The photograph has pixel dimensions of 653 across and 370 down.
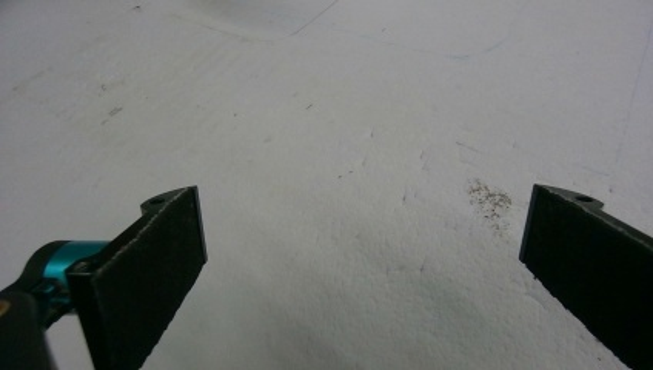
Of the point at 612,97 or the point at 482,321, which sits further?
the point at 612,97

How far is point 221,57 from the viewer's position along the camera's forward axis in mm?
234

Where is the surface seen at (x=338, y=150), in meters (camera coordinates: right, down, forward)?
(0.006, -0.017, 0.172)

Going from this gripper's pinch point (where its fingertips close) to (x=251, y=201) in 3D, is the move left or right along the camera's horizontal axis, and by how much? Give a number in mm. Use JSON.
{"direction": "left", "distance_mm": 44}

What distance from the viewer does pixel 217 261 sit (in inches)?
5.63

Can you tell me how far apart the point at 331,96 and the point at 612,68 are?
15.6 cm

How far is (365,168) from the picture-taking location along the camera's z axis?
163 mm

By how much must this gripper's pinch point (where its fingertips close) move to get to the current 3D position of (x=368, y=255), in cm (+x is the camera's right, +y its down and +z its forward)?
(0.9, 2.2, 2.4)

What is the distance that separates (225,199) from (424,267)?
0.314 feet

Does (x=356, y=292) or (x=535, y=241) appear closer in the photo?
(x=535, y=241)

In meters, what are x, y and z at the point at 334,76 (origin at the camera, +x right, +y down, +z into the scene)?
(0.005, -0.067, 0.208)

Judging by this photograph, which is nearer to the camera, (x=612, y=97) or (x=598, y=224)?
(x=598, y=224)

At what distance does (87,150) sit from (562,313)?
0.245 m

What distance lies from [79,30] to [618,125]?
1.276ft

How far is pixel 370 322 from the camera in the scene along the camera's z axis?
0.122 metres

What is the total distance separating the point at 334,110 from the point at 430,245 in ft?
0.307

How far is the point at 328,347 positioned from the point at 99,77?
0.796ft

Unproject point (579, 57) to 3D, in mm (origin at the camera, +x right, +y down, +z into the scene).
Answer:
(147, -73, 192)

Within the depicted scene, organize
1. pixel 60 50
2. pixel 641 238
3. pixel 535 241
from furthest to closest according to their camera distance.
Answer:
pixel 60 50, pixel 535 241, pixel 641 238

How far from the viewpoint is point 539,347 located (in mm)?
111

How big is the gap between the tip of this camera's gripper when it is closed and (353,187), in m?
0.045

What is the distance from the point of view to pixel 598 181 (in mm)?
144

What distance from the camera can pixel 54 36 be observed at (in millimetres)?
284

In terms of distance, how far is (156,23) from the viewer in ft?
0.906

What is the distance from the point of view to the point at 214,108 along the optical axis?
202 mm

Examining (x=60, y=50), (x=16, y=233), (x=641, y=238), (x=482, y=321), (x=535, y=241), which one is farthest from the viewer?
(x=60, y=50)

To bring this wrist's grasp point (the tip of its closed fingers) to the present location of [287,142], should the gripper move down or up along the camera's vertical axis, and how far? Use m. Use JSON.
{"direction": "up", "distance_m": 0.029}
